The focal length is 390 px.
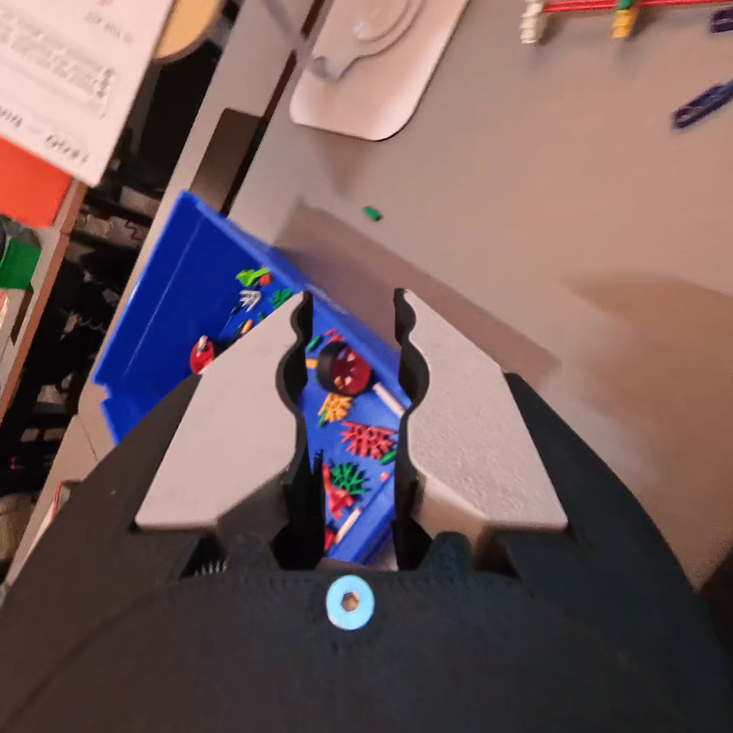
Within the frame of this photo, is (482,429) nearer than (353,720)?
No

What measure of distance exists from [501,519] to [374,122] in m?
0.362

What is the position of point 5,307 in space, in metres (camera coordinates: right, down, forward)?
(-1.567, -0.265, 1.597)

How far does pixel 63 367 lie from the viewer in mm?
1866

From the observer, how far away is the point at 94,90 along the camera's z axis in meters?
0.220

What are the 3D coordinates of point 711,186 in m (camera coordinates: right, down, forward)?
(0.183, -0.098, 0.204)

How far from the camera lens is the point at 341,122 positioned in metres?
0.352

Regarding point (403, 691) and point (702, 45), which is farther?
point (702, 45)

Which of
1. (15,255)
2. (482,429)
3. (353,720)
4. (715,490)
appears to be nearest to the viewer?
(353,720)

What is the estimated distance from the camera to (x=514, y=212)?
26.0 cm

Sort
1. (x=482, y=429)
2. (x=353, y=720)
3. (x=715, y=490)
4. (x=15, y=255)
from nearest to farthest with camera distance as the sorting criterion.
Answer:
(x=353, y=720)
(x=482, y=429)
(x=715, y=490)
(x=15, y=255)

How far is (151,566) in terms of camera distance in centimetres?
5.8

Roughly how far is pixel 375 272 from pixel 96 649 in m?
0.299

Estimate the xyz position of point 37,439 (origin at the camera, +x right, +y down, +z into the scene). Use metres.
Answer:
(-1.949, 0.412, 2.246)

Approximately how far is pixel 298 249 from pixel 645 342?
0.956ft

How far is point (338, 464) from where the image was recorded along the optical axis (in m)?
0.321

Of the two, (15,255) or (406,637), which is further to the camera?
(15,255)

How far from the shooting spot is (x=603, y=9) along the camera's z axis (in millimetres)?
236

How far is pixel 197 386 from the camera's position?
0.089 meters

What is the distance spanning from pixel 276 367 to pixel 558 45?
0.311 meters

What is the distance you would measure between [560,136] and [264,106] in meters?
0.347

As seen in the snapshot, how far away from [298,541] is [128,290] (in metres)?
0.500

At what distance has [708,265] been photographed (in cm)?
20.4
